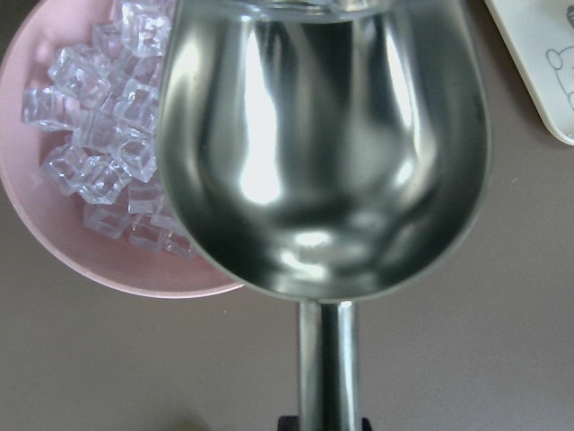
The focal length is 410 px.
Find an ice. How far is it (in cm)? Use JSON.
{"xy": [102, 177], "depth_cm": 28.1}
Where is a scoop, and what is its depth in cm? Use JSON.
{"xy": [324, 135], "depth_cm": 16.1}
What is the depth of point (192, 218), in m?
0.145
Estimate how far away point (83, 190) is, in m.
0.278
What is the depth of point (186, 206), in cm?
14.5
